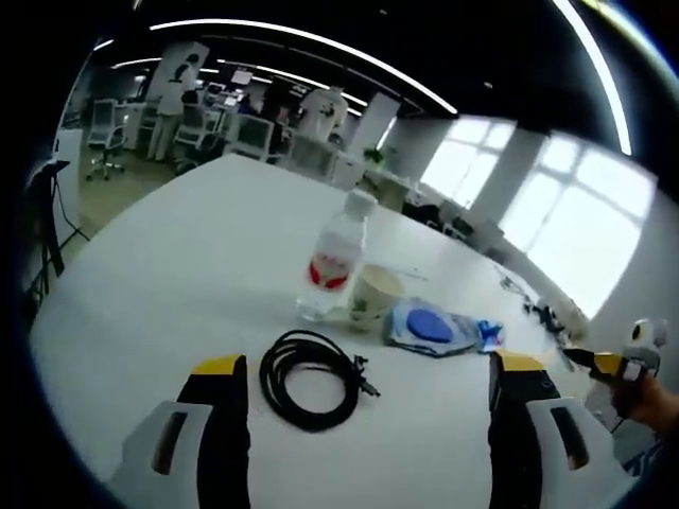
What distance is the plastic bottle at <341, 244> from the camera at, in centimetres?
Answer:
23.9 centimetres
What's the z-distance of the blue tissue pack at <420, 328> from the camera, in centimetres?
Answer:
36.9 centimetres
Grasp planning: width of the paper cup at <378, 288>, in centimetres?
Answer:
5.6 centimetres
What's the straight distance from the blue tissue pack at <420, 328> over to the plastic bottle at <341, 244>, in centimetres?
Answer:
22.3 centimetres
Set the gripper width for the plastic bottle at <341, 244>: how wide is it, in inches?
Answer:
2.0 inches
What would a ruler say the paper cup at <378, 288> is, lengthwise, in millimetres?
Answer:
97 millimetres
